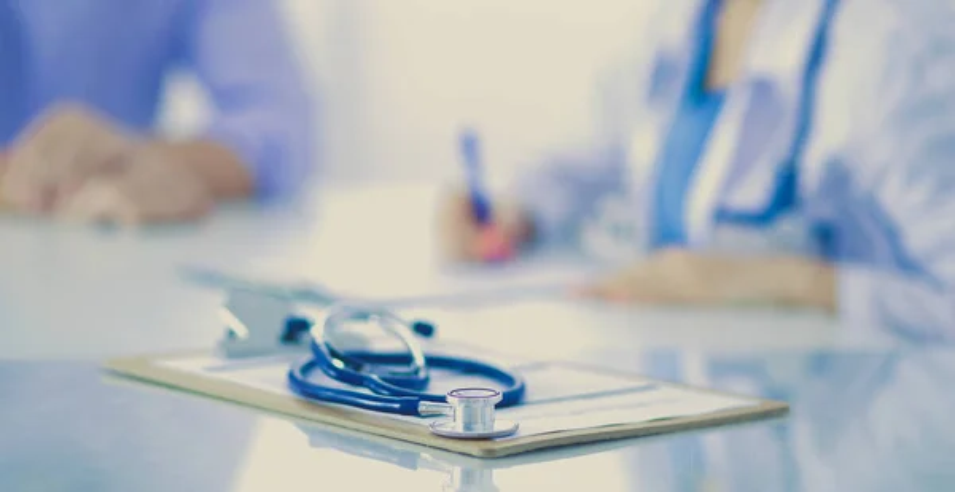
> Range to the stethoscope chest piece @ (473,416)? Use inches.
about 44.9 in
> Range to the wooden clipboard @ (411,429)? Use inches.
about 45.7 in
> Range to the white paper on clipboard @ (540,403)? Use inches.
about 48.8 in
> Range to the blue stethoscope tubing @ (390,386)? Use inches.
about 47.2 in
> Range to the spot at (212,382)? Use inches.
about 51.6 in
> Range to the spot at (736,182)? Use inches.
about 72.8 in
